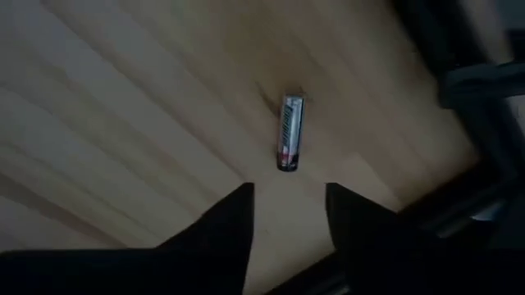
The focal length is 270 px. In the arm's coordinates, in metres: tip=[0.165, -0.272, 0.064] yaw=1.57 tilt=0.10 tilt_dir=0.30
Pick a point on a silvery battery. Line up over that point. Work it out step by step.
Silvery battery: at (290, 132)
Where the gripper would land: (277, 130)
Error right in the image: about 0.008 m
Error up in the image: about 0.000 m
Image right, in the arm's axes = (cos(yaw), sin(yaw)) = (cos(1.57), sin(1.57)) = (0.001, 1.000)
Image up, in the arm's axes = (-sin(yaw), cos(yaw)) = (-1.000, 0.001)
Move = error right * image right + error up * image up = 0.008 * (0.001, 1.000) + 0.000 * (-1.000, 0.001) = (0.000, 0.008) m
Goal = tip + move = (0.165, -0.272) + (0.000, 0.008) = (0.165, -0.264) m
Distance to move = sqrt(0.000^2 + 0.008^2) = 0.008 m
Lined up already (within 0.02 m)? 0.008 < 0.02, so yes
